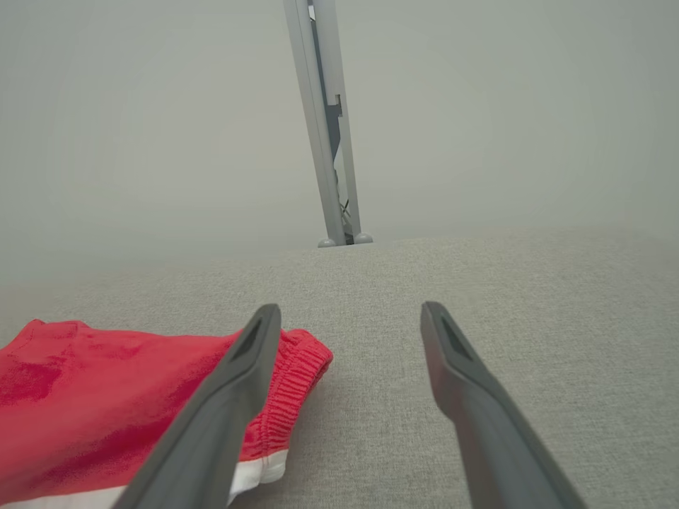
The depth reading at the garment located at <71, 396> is 0.238 metres.
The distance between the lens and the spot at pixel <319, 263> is 0.389 metres.
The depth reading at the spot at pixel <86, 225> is 0.719 metres.
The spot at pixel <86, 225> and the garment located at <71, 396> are 0.603 metres apart.
